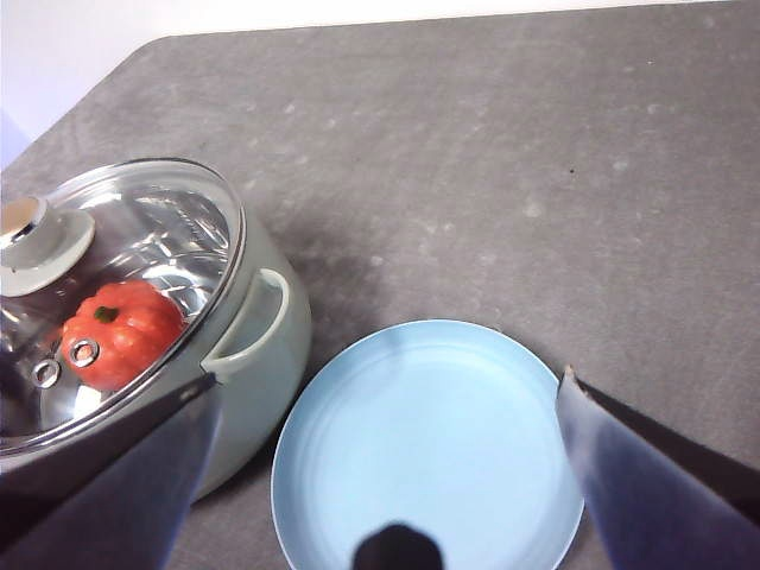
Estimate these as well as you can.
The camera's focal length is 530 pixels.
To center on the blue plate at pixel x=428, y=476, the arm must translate right.
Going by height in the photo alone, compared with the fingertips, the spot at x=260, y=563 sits lower.
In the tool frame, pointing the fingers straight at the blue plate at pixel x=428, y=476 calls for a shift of 2.5 centimetres right and 17.0 centimetres down.
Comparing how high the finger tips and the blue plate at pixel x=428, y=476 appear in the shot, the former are higher.
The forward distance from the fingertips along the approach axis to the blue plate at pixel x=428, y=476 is 16.3 centimetres.
